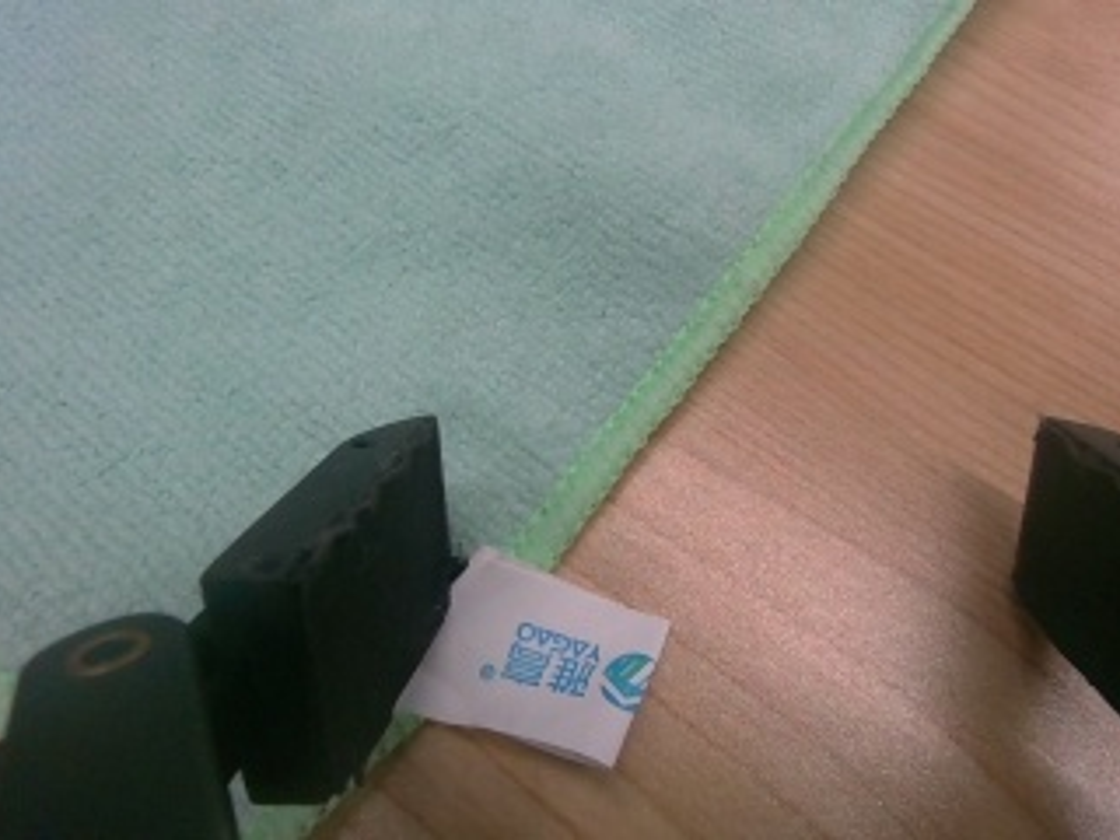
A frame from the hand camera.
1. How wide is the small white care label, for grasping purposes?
2.5 centimetres
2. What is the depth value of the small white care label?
8.5 centimetres
